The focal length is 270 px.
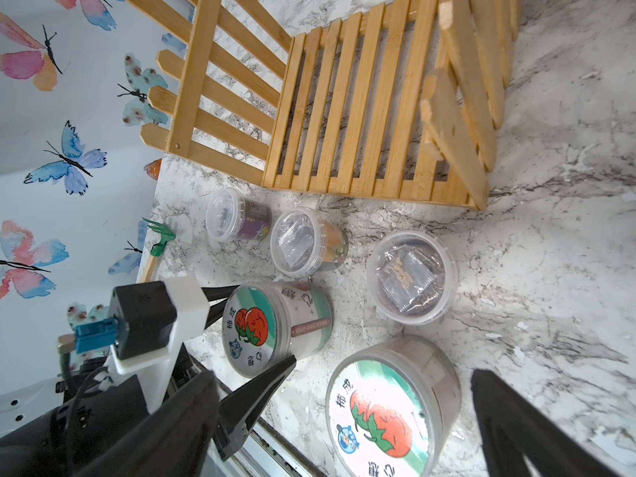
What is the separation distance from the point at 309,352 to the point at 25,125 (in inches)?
27.16

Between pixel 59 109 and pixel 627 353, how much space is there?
90.7cm

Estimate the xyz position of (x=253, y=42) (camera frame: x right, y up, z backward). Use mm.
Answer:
(-81, 235, -350)

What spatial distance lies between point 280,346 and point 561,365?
22.6 cm

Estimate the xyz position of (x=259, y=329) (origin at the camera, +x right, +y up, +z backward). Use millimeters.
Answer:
(-54, -80, -258)

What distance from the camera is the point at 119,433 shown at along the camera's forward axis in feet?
0.65

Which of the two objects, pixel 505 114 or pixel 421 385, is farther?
pixel 505 114

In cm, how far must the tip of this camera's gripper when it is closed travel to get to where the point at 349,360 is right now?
11.4

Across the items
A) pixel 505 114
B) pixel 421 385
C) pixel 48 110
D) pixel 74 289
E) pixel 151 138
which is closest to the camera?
pixel 421 385

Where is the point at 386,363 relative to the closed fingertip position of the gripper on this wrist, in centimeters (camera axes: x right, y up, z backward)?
(4.0, -3.1, -8.7)

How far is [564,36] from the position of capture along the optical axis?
0.21m

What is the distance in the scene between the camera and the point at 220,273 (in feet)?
1.54

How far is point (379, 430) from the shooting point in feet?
0.59

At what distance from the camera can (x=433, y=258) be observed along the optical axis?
7.73 inches

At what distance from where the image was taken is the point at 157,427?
7.4 centimetres

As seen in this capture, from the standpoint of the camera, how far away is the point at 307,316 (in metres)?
0.28

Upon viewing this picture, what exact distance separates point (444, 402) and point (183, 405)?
176 mm

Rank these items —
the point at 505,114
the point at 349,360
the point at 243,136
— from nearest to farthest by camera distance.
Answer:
the point at 349,360, the point at 505,114, the point at 243,136

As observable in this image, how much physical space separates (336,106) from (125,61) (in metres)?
0.61

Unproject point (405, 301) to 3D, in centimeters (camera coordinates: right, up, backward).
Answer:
(7.0, -4.7, -20.6)

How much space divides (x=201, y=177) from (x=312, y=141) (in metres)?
0.30

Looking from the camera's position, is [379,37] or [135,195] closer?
[379,37]

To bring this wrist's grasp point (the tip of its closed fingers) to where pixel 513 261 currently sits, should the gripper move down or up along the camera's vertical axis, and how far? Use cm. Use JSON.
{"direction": "up", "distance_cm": 3.2}

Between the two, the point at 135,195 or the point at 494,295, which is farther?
the point at 135,195

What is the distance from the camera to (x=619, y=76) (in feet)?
0.60

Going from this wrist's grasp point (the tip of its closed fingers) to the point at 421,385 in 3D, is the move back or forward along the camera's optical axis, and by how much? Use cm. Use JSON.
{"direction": "forward", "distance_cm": 7.8}

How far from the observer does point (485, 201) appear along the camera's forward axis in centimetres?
21.9
